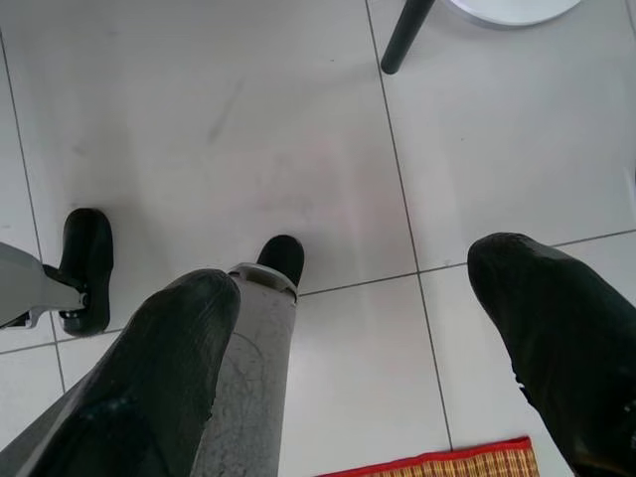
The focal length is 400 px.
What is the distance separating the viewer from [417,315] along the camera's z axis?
63.0cm

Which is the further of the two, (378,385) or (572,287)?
(378,385)

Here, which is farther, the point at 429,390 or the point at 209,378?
the point at 429,390

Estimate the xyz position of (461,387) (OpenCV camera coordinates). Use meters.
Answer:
(0.226, 0.243, 0.633)

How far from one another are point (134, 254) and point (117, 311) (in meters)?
0.09

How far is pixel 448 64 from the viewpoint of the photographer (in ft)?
2.09

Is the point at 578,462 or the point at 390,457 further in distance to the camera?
the point at 390,457

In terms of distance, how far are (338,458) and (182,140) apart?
54.8 cm

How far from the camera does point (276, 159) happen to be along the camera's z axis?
2.048 ft

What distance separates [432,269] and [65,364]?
1.924ft

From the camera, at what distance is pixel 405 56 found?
2.067ft

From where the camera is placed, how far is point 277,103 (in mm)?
626

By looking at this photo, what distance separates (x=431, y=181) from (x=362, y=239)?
0.14 meters

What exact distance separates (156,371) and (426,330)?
2.019 feet

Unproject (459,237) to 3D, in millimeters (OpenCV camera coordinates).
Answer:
(224, 6, 638)

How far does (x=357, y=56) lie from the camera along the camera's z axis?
0.63m

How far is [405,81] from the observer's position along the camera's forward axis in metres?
0.63

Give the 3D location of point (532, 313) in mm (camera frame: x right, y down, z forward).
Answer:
(41, 15, 76)

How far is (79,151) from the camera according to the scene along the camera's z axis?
23.98 inches

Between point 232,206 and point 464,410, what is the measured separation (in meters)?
0.49

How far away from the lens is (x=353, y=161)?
63.0cm
